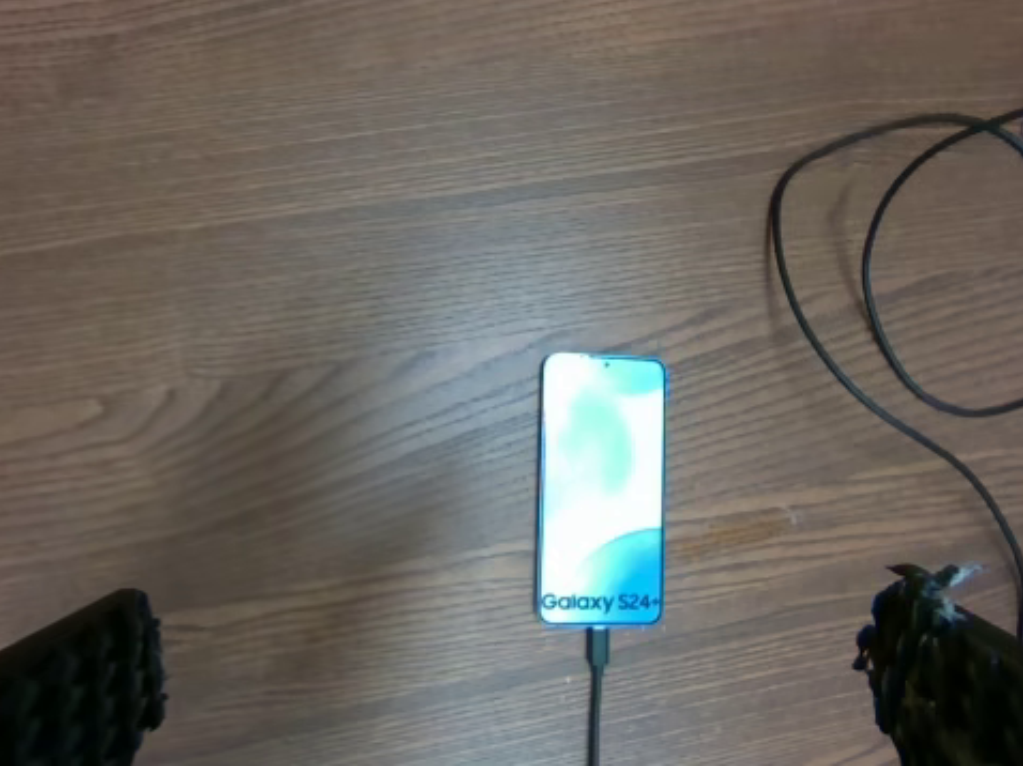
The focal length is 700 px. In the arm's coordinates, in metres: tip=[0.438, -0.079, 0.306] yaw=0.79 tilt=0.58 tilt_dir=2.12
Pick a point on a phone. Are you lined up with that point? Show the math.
Phone: pixel (602, 491)
Where the gripper would land: (407, 494)
Error right in the image ≈ 0.114 m
Error up in the image ≈ 0.003 m
Image right, in the arm's axes = (cos(yaw), sin(yaw)) = (cos(0.79), sin(0.79)) = (0.704, 0.710)
Image up, in the arm's axes = (-sin(yaw), cos(yaw)) = (-0.710, 0.704)
Move = error right × image right + error up × image up = 0.114 × (0.704, 0.710) + 0.003 × (-0.710, 0.704) = (0.078, 0.083) m
Target = tip + move = (0.438, -0.079) + (0.078, 0.083) = (0.516, 0.004) m
Length of the move = √(0.078² + 0.083²) = 0.114 m
Lined up (within 0.02 m)? 0.114 ≥ 0.02, so no
